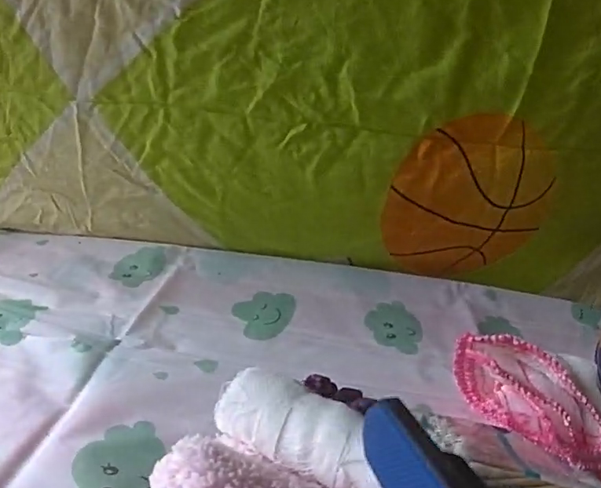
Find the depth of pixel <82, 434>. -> About 20.8cm
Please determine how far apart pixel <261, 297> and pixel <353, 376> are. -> About 11.1cm
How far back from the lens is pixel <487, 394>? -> About 21.6cm
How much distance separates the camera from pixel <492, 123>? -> About 33.2cm
